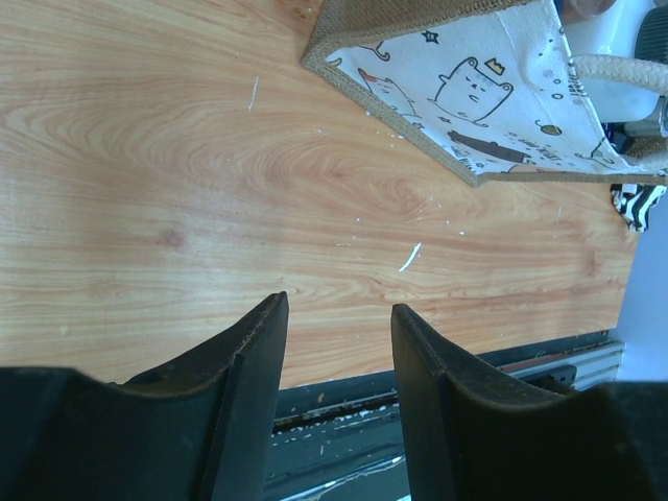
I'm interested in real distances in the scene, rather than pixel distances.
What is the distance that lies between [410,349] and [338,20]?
0.740ft

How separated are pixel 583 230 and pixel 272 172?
0.48 m

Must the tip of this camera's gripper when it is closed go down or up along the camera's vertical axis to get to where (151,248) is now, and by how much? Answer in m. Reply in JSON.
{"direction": "up", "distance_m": 0.022}

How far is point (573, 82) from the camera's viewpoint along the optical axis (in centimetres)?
18.4

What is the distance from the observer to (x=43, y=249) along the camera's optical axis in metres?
0.21

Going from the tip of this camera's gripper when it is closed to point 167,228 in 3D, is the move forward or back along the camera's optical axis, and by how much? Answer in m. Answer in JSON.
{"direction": "forward", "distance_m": 0.095}

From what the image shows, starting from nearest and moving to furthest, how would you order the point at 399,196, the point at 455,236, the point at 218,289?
the point at 218,289 → the point at 399,196 → the point at 455,236

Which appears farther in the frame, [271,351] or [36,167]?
[36,167]

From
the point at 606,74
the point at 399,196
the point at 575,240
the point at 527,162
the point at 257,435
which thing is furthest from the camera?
the point at 575,240

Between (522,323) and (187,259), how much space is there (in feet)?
1.40

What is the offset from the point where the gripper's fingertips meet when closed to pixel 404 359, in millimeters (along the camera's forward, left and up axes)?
(-36, -19, -11)

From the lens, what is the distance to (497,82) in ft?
0.68

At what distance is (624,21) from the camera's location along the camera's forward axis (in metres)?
0.18

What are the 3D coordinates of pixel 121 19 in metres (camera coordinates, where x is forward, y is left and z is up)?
(0.209, 0.114, 0.122)

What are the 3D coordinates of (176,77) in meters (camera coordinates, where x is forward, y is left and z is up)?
(0.230, 0.093, 0.100)

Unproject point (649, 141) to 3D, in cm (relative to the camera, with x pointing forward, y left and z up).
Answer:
(25.9, -19.9, 7.3)

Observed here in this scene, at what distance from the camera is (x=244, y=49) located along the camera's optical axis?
0.814 feet

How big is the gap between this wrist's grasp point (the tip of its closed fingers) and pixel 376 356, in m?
0.24

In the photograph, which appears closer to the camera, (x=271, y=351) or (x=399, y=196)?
(x=271, y=351)

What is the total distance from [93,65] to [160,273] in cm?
11.8

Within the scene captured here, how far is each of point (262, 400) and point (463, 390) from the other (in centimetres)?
5.9

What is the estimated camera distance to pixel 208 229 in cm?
25.9

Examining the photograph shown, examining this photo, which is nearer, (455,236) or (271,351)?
(271,351)

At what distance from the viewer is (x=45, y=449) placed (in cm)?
3.4

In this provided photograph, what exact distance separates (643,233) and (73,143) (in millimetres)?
862

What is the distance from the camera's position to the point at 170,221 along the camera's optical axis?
0.803ft

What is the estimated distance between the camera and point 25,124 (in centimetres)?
19.6
